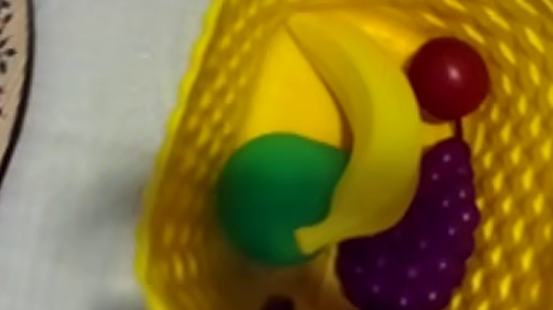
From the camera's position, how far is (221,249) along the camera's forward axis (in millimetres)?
253

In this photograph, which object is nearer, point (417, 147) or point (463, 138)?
point (417, 147)

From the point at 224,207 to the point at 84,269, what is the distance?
9.6 centimetres

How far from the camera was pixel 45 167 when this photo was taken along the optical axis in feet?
0.950

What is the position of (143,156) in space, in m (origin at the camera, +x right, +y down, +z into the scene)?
(-0.073, 0.000, 0.295)

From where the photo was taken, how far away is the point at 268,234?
239 mm

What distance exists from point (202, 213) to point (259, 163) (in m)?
0.034

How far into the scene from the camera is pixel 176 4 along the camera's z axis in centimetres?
31.2

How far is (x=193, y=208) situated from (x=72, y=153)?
108 millimetres

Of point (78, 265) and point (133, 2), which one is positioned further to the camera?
point (133, 2)

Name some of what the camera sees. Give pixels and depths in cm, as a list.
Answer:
- yellow basket [540, 205]: 24.3 cm
- banana [369, 121]: 25.3 cm
- small red fruit [447, 75]: 27.7 cm
- green pear [269, 198]: 24.1 cm

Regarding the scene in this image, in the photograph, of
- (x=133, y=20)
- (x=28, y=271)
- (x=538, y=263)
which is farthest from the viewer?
(x=133, y=20)

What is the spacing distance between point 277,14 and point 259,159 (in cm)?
9.0

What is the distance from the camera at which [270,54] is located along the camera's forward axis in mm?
307

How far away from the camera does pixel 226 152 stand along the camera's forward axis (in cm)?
26.6

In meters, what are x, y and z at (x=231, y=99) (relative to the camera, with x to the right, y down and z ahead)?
(-0.021, -0.026, 0.256)

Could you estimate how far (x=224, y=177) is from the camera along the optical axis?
0.825 ft

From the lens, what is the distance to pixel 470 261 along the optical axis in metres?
0.275
